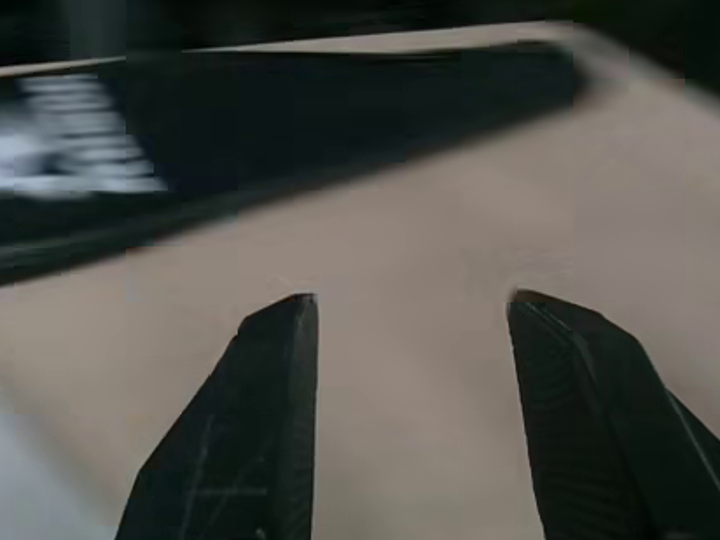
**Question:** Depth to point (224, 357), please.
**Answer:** 8 cm.

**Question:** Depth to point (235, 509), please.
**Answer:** 6 cm.

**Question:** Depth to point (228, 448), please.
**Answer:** 7 cm.

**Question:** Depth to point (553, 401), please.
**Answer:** 8 cm.

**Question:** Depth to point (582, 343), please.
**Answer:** 8 cm.

